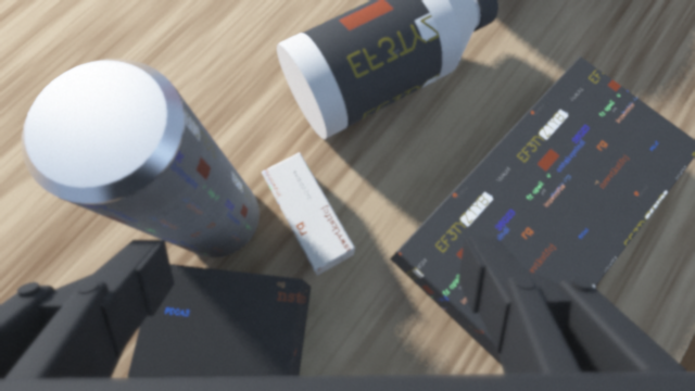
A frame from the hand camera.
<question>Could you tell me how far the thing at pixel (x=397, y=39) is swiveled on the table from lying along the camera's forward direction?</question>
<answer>About 57 deg</answer>
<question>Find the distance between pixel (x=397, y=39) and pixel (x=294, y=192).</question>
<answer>About 107 millimetres</answer>
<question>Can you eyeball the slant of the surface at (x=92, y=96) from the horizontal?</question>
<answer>About 0 deg</answer>
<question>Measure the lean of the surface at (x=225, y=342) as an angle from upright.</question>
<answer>About 90 deg</answer>
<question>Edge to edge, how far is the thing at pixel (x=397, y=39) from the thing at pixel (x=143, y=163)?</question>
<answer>About 57 millimetres</answer>
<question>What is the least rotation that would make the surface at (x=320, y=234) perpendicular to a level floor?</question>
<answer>About 90 deg</answer>
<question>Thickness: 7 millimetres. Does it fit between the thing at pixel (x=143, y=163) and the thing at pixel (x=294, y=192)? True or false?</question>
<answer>True</answer>
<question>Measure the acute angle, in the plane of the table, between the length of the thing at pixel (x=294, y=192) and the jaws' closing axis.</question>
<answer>About 61 deg</answer>
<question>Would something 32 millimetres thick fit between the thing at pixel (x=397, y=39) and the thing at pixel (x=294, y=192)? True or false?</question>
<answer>False</answer>
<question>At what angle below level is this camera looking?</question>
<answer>About 73 deg</answer>
